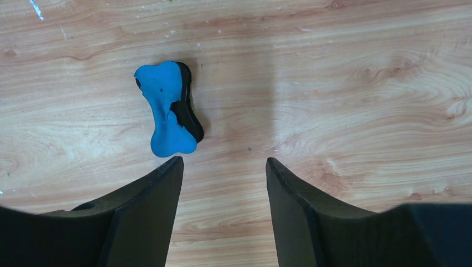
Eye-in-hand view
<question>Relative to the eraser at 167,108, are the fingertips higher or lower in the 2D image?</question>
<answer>lower</answer>
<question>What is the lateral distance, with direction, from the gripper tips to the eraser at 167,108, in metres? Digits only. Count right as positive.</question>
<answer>-0.045</answer>
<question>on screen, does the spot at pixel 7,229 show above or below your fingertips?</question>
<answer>below</answer>
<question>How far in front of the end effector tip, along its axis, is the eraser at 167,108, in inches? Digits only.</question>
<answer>1.9</answer>
